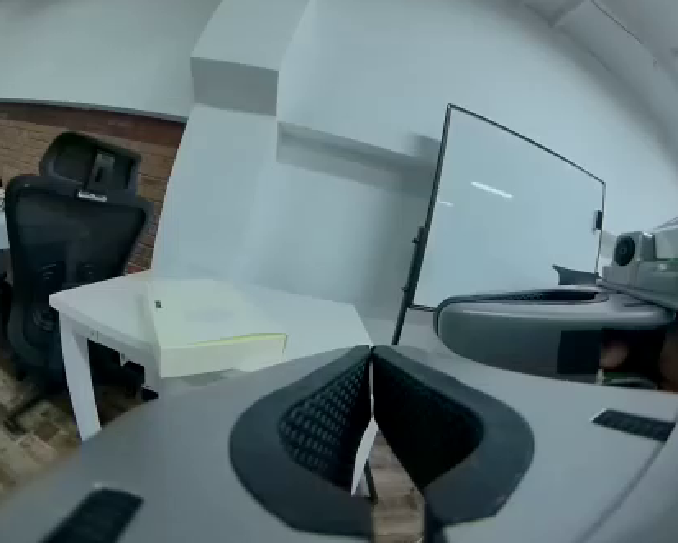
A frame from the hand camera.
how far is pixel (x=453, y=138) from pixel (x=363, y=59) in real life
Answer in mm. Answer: That's roughly 605 millimeters.
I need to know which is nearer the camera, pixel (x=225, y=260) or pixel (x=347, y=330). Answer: Pretty sure it's pixel (x=347, y=330).
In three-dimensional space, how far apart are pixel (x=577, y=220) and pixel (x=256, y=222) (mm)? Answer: I get 1708 millimeters.
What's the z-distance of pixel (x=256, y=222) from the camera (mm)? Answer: Roughly 1166 millimeters.
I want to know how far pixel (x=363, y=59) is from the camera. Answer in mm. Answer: Roughly 926 millimeters.
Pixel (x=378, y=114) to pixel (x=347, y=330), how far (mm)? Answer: The distance is about 936 millimeters.
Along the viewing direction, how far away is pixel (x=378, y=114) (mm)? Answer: 975 millimeters.
